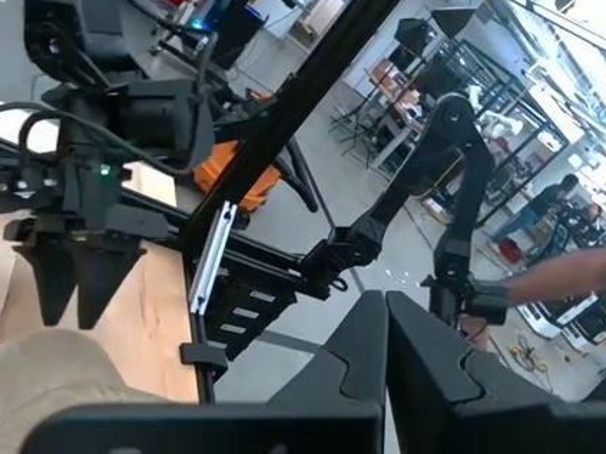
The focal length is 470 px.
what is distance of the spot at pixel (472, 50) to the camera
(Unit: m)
Somewhere near 4.726 meters.

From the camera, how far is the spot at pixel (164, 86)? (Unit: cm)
41.5 centimeters, roughly.

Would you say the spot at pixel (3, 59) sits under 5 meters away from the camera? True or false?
True.

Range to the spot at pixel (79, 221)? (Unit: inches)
Roughly 15.5 inches from the viewpoint.

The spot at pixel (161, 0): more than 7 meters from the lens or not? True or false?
False.

